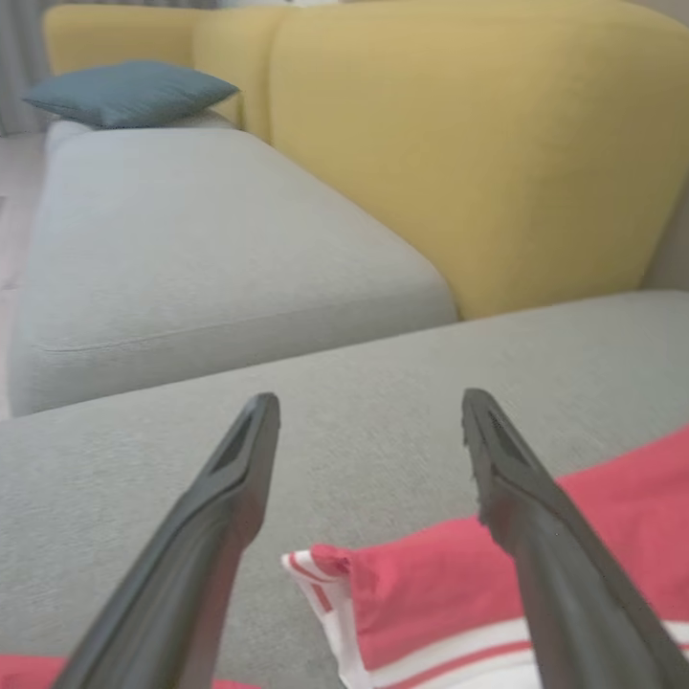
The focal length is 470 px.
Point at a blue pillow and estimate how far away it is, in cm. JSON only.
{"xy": [128, 91], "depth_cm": 131.8}
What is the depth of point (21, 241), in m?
1.477
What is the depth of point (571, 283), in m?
0.665
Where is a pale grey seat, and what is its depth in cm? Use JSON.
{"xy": [187, 238], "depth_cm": 63.0}
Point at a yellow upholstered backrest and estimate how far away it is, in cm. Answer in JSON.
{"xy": [482, 144], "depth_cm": 61.4}
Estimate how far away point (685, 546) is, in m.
0.235
